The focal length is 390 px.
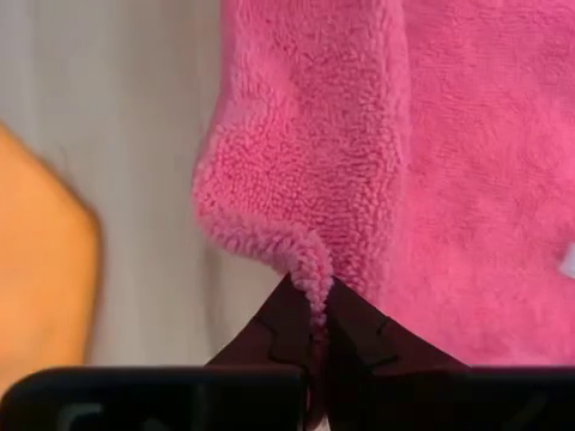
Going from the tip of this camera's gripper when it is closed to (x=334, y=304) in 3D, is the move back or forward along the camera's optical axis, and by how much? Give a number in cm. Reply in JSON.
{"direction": "back", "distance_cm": 2.7}

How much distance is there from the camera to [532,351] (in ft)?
0.604

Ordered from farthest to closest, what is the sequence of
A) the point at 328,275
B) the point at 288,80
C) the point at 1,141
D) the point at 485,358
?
the point at 1,141 → the point at 485,358 → the point at 288,80 → the point at 328,275

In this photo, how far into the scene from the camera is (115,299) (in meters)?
0.209

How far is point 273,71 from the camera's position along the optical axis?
12.0 cm

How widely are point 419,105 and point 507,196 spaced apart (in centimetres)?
6.1

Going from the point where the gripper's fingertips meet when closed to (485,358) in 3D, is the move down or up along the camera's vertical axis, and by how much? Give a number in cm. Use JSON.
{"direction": "down", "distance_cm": 4.8}

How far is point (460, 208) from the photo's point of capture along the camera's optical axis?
0.189 meters

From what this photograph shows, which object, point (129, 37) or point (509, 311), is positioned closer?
point (509, 311)

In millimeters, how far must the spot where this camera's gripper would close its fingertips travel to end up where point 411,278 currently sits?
92

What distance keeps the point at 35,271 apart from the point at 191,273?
8.4cm

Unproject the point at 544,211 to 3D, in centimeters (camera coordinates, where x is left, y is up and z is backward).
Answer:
(-12.4, 0.2, -19.0)

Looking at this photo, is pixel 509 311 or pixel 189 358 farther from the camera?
pixel 189 358

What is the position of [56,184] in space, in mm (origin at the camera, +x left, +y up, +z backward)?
(125, 17, -207)

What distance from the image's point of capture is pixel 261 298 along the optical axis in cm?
20.8

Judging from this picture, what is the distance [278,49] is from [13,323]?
20.1 centimetres

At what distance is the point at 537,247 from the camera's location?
0.190 metres

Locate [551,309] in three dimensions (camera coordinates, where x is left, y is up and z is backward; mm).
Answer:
(-125, -44, -186)

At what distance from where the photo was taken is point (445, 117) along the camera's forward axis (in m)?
0.189

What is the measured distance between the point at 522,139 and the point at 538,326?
0.089 metres

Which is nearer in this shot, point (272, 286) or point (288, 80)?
point (288, 80)

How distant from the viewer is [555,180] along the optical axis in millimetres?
189

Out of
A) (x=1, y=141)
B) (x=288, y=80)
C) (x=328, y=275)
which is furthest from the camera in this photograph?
(x=1, y=141)

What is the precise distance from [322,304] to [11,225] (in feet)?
0.654

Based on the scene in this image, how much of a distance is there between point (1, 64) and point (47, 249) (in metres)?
0.106

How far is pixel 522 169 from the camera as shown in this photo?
0.620ft

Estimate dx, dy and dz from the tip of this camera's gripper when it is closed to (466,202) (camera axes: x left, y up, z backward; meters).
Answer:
(-0.078, 0.025, -0.080)
